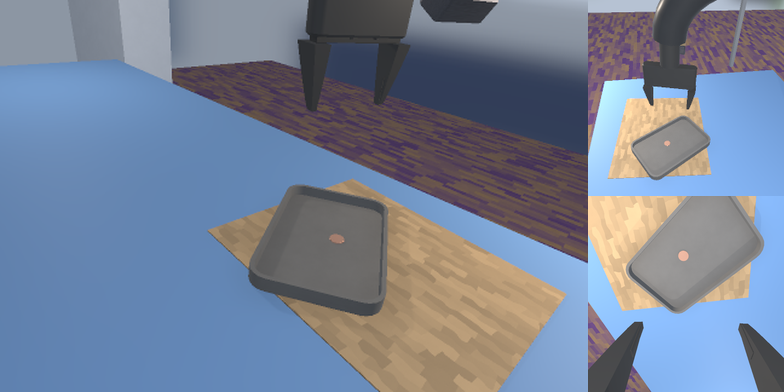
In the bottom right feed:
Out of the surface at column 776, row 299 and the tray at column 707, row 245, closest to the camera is the tray at column 707, row 245.
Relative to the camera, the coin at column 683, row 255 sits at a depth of 29.8 centimetres.
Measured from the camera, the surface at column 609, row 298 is 36.2 centimetres away.
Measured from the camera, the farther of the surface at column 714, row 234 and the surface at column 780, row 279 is the surface at column 780, row 279.
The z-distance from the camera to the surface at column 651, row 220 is 27.1 centimetres.
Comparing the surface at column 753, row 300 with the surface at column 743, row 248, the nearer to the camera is the surface at column 743, row 248.
